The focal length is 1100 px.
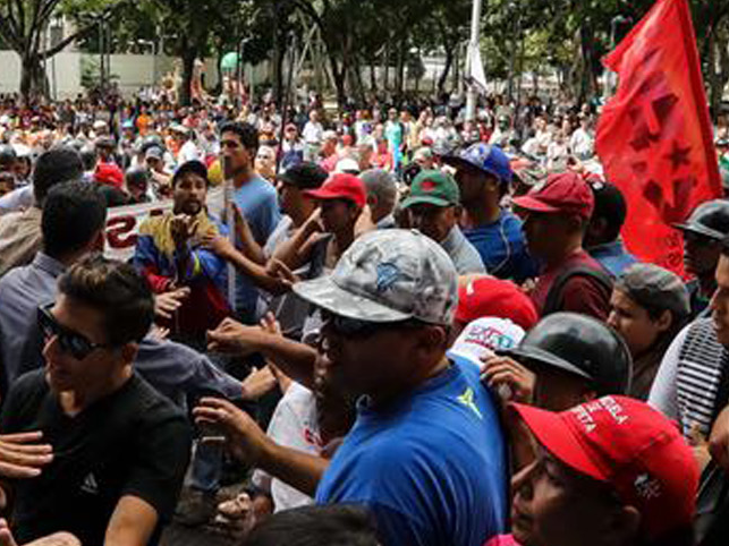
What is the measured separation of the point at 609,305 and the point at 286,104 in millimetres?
27058

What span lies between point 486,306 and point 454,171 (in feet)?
8.74

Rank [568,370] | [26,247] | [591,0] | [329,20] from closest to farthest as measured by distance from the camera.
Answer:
[568,370]
[26,247]
[591,0]
[329,20]

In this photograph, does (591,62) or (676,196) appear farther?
(591,62)

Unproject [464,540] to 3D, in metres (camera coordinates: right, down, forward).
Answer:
(0.20, 0.55, 2.25)

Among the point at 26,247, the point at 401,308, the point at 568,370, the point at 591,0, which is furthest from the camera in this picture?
the point at 591,0

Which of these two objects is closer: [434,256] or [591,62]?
[434,256]

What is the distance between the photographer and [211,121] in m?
28.7

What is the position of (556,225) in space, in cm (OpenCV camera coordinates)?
(81, -19, 483)

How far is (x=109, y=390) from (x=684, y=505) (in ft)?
4.96

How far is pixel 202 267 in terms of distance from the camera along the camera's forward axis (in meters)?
5.91

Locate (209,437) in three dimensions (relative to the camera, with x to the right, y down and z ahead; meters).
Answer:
(-0.75, 0.79, 5.19)

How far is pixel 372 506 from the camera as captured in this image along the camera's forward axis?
86.0 inches

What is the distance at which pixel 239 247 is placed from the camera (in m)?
6.28

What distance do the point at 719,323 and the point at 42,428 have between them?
2.15m

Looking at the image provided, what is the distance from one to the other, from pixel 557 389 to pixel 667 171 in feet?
11.3

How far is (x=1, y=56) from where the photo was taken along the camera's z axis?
5798 centimetres

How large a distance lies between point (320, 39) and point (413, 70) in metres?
18.2

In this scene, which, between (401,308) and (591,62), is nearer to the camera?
(401,308)

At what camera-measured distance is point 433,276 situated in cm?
248

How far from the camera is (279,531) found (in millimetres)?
1698

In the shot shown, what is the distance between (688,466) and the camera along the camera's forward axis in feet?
6.60

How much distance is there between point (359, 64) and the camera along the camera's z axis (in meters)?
40.7
